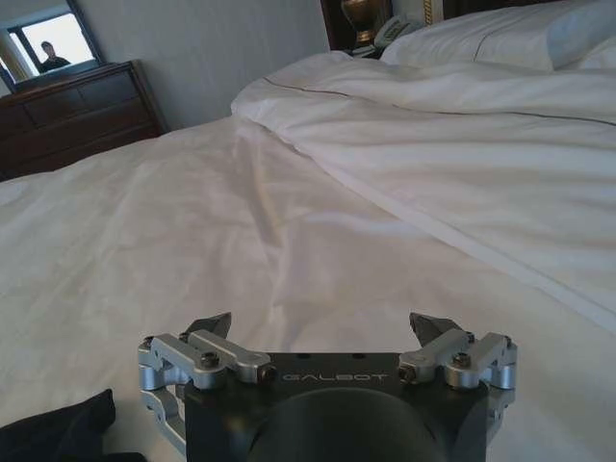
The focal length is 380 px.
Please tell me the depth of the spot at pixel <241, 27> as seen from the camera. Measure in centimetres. Approximately 300.0 centimetres.
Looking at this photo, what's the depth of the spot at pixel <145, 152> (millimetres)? Approximately 1162 millimetres.
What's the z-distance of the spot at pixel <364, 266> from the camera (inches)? Approximately 16.3 inches.
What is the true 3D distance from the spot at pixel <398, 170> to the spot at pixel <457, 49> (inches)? Approximately 35.5 inches.
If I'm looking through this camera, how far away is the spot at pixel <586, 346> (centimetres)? Approximately 30.0 centimetres.
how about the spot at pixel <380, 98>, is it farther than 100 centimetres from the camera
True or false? False.
